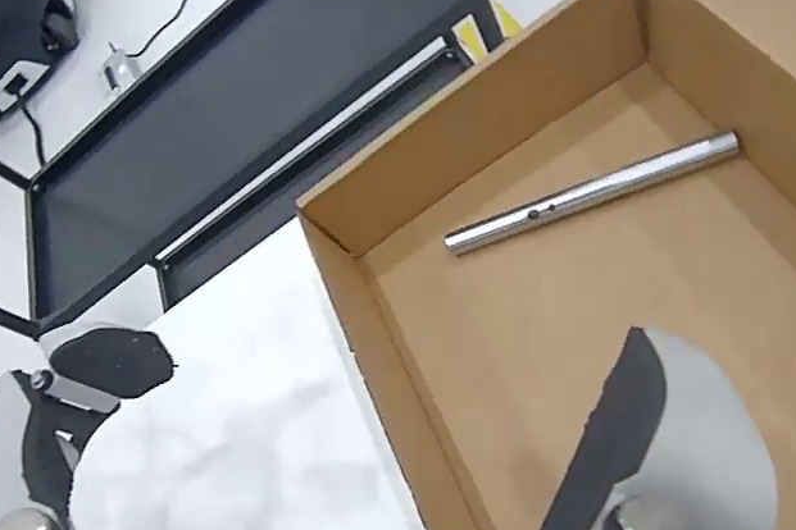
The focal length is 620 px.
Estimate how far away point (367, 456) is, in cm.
35.9
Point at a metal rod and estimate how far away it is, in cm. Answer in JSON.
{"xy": [687, 159], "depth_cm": 31.2}
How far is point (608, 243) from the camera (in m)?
0.328
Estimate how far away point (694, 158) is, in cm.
31.2
